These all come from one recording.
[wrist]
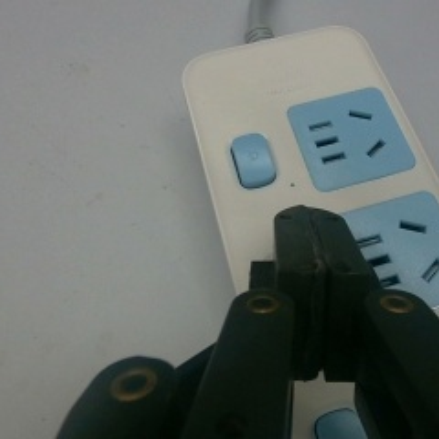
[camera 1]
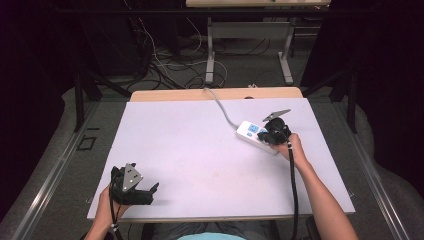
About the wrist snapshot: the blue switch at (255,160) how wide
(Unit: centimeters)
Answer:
1.1
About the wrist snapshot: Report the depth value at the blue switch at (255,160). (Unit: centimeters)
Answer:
12.5
